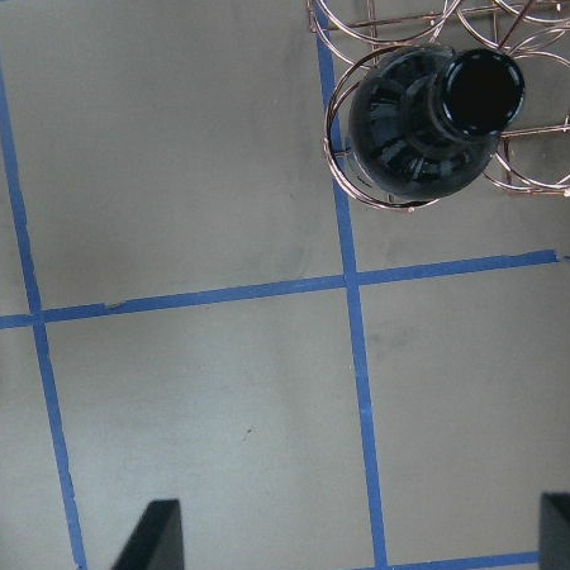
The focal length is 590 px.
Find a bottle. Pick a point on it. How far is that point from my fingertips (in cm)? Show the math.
Where the fingertips would meet: at (357, 509), depth ≈ 16.0 cm
Bottle: at (432, 109), depth ≈ 18.7 cm
Ahead = object depth − fingertip depth = 18.7 − 16.0 = 2.7 cm
Right of the fingertips ≈ 2.6 cm
Down from the fingertips ≈ -11.7 cm
Total distance = √(ahead² + right² + down²) = √(2.7² + 2.6² + (-11.7)²) = 12.3 cm
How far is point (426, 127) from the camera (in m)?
0.22
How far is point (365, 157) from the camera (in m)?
0.27
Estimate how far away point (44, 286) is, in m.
0.45
